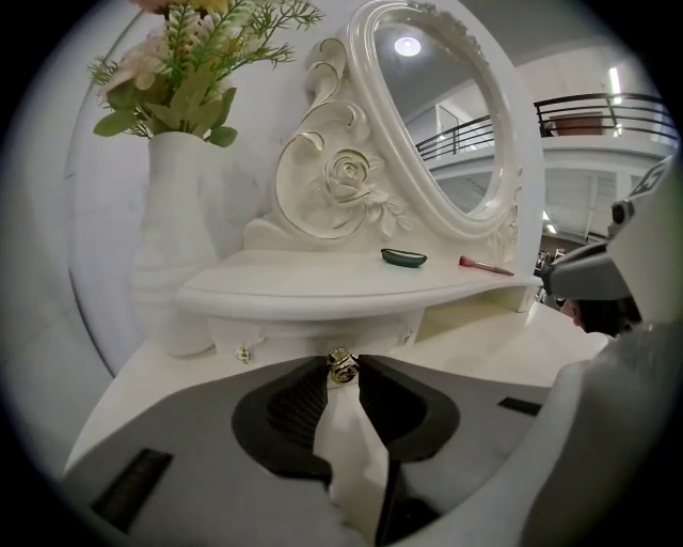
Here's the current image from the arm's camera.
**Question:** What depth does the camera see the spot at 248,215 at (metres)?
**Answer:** 0.189

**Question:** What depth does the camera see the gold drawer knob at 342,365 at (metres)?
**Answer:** 0.099

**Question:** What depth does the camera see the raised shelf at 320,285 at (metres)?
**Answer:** 0.091

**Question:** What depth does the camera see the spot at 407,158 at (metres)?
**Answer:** 0.187

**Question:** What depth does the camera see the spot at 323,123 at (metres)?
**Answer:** 0.156

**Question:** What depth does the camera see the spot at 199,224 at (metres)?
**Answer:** 0.116

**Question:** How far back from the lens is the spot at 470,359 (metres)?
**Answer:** 0.159

